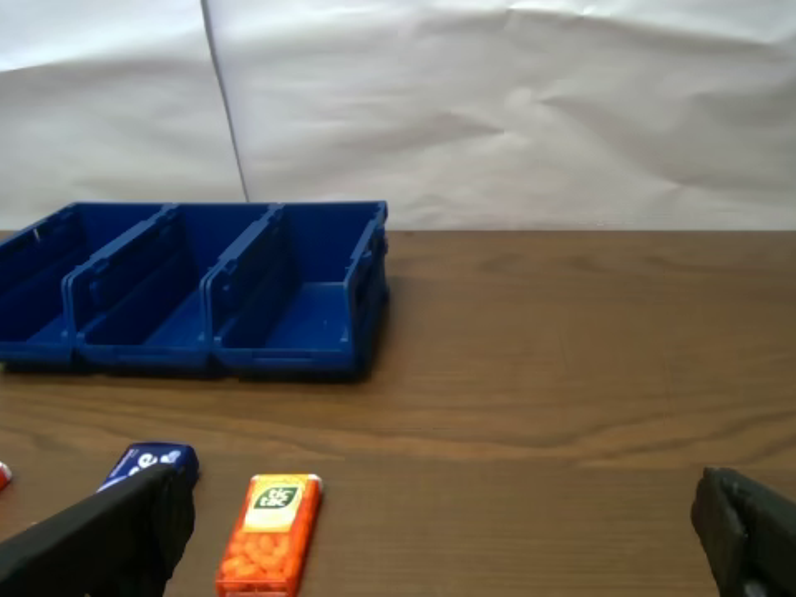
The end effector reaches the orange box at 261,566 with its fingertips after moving 88 millimeters left, 150 millimeters down and 86 millimeters forward.
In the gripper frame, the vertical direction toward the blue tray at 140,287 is down.
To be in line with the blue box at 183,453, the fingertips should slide 151 millimeters left.
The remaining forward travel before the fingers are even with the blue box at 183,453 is 150 millimeters.
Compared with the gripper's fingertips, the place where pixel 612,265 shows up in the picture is higher.
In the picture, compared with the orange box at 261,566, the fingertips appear higher.
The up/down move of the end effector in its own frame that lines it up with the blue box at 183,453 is 143 millimeters down.
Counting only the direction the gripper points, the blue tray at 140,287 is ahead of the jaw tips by 303 millimeters.
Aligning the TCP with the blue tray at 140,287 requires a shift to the left.
